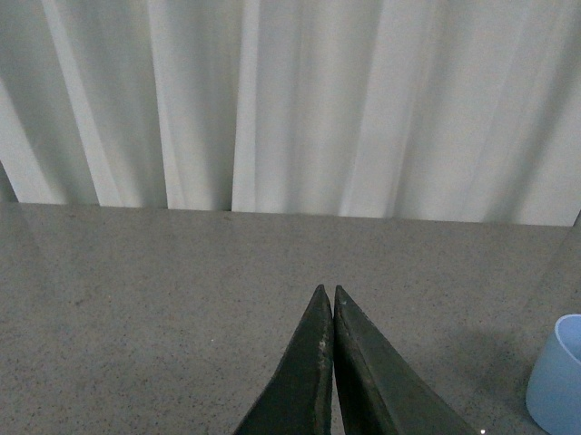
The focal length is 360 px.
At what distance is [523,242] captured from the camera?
61.2 centimetres

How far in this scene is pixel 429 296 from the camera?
1.607 feet

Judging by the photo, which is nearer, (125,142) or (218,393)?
(218,393)

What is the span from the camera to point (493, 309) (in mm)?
471

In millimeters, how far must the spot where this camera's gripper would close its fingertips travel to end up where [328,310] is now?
15

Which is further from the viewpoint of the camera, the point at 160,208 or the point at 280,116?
the point at 160,208

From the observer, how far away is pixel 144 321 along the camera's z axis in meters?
0.439

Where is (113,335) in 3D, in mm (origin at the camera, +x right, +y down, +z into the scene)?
(-206, 132, 419)

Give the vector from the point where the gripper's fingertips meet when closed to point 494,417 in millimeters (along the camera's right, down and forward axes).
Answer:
(188, 166, 244)

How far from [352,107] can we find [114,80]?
0.377 metres

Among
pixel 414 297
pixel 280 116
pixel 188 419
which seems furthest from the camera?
pixel 280 116

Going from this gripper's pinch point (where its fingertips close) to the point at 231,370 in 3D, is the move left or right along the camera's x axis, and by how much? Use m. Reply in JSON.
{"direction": "left", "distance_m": 0.071}

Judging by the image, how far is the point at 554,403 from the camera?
318 millimetres

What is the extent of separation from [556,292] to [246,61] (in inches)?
21.37

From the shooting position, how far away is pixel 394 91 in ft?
1.783

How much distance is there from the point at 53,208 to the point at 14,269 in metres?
0.190

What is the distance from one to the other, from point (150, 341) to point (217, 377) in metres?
0.096

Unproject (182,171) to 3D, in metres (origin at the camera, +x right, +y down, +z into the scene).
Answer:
(-0.186, -0.089, 0.628)

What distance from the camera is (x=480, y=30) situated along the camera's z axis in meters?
0.492

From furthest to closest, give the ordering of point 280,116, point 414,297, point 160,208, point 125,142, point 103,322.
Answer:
point 160,208
point 125,142
point 280,116
point 414,297
point 103,322

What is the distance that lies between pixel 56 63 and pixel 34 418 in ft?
1.641

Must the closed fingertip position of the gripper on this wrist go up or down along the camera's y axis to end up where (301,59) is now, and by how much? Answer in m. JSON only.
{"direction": "up", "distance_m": 0.265}

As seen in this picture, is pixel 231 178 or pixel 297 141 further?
pixel 231 178

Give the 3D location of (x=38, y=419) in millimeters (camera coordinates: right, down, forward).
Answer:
(-234, 183, 334)

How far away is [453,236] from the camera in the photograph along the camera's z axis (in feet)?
2.034

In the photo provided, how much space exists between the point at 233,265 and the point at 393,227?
29.1 centimetres

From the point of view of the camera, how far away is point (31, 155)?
2.054ft
